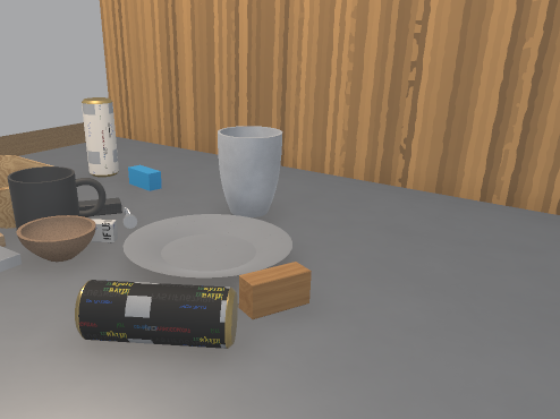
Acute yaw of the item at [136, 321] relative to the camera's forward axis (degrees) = 88
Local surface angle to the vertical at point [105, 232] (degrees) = 0
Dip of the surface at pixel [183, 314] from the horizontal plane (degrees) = 58
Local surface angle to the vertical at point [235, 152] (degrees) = 1
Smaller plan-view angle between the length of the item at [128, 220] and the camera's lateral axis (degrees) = 70
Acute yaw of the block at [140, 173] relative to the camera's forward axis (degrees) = 48
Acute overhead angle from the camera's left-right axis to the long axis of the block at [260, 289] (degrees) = 34
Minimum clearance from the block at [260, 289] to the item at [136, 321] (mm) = 23
